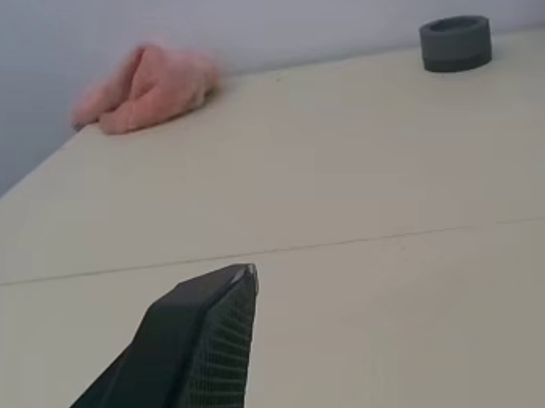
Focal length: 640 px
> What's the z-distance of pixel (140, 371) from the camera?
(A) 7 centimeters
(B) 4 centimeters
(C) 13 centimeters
(A)
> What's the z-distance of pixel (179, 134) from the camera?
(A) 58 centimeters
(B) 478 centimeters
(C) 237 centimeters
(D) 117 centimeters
(A)
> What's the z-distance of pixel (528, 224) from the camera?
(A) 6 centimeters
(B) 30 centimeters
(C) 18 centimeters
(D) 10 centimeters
(B)
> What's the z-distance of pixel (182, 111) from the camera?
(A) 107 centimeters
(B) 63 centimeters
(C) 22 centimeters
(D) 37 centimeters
(B)
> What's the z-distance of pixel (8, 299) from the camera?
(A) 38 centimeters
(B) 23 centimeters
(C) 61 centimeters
(A)
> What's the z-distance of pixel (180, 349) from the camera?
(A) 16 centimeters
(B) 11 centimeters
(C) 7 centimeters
(C)
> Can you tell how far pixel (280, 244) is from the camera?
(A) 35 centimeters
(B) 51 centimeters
(A)
